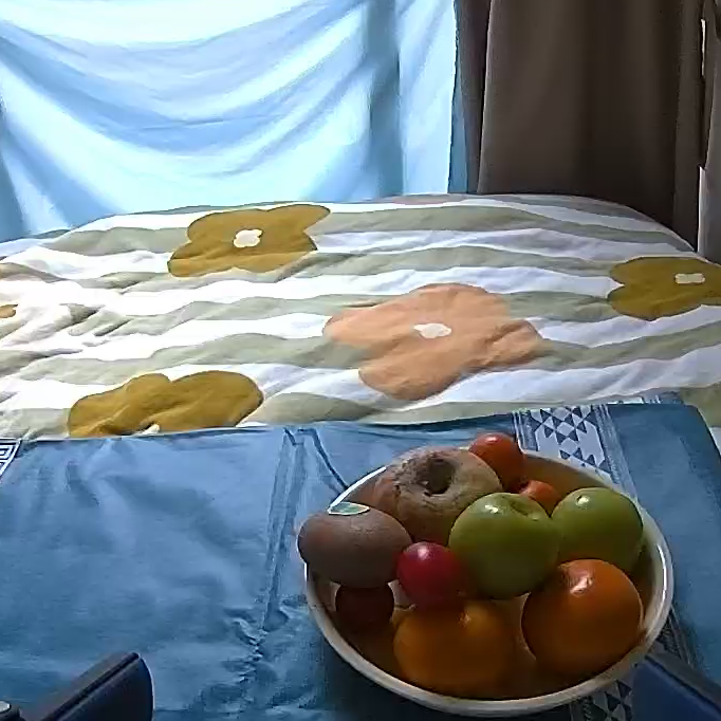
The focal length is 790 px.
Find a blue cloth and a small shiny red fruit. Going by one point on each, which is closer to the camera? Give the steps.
Blue cloth: pixel (278, 65), depth: about 156.3 cm
Small shiny red fruit: pixel (430, 575), depth: about 37.3 cm
Depths: 37.3 < 156.3
Closer to the camera: small shiny red fruit
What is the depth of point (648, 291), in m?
1.13
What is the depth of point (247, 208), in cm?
143.2
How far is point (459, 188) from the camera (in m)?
1.67
